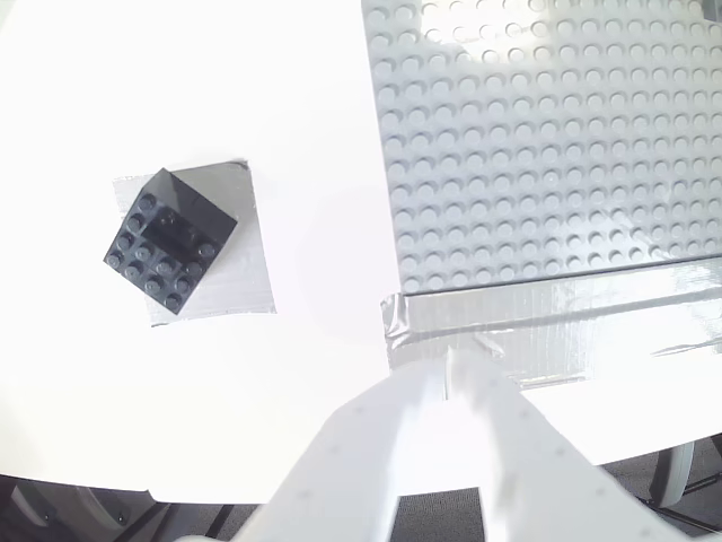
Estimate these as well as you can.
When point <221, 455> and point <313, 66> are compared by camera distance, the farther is point <221, 455>.
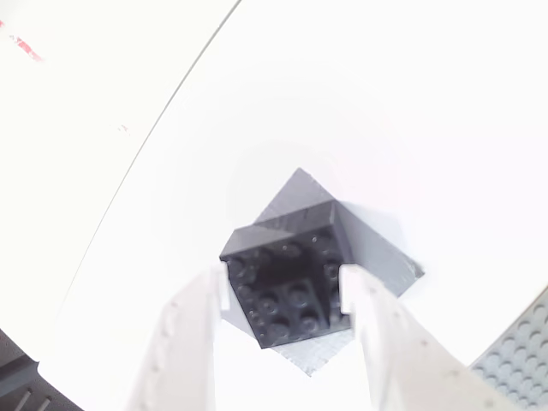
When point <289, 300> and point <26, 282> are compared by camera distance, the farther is point <26, 282>.
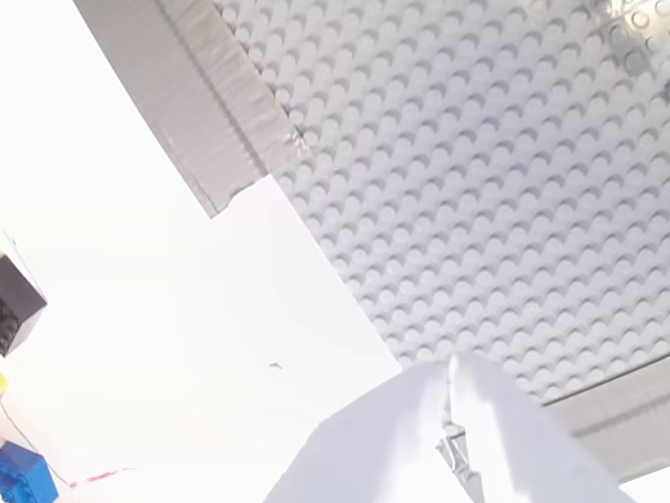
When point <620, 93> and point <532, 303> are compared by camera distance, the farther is point <532, 303>.
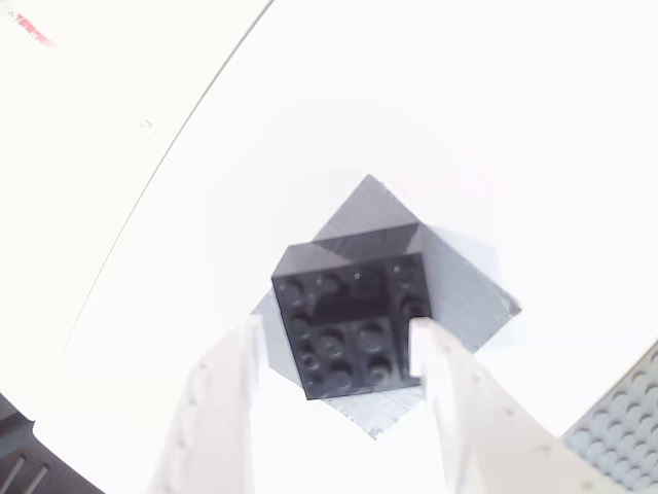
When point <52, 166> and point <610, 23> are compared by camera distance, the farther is point <52, 166>.
